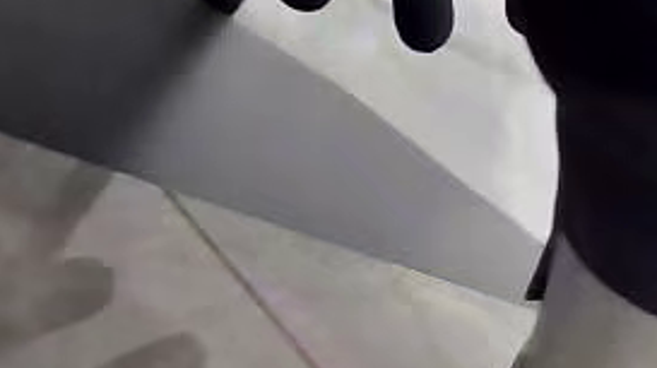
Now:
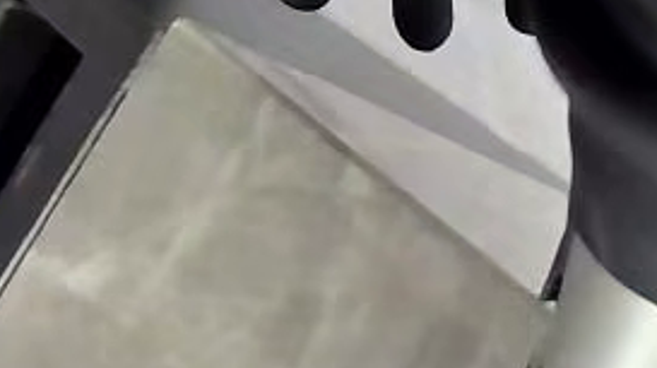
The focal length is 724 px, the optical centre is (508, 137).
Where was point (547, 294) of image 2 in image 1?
on the gripper
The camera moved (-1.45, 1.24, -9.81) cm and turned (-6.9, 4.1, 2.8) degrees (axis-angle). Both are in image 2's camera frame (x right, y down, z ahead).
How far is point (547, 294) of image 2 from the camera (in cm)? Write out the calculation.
Same point in image 1: it moves with the camera, so can't triangulate
Estimated depth ~ 11.3 cm
